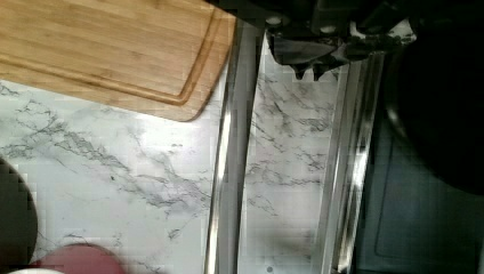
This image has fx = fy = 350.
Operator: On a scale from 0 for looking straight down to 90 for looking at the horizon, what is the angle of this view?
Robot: 3°.
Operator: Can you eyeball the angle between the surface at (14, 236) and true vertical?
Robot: 53°.
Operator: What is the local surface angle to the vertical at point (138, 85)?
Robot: 87°.
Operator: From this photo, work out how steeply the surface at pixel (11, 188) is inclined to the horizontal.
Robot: 40°.
